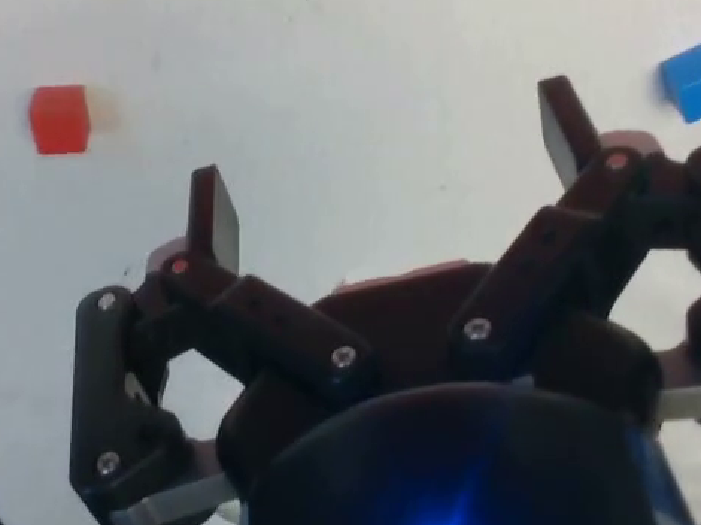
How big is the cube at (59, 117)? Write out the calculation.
Physical span ≈ 3.9 cm
Opposite edges: (57, 85), (63, 152)
Span in pixels = √((63 − 57)² + (152 − 85)²) = 67 px
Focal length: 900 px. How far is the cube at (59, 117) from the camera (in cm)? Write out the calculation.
Distance = focal length × physical span / span in pixels = 900 × 3.9 / 67 = 52.4 cm
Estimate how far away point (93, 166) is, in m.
0.583
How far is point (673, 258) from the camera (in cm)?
64.5
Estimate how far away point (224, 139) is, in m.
0.570
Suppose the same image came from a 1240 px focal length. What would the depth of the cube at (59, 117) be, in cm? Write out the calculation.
Distance = focal length × physical span / span in pixels = 1240 × 3.9 / 67 = 72.2 cm
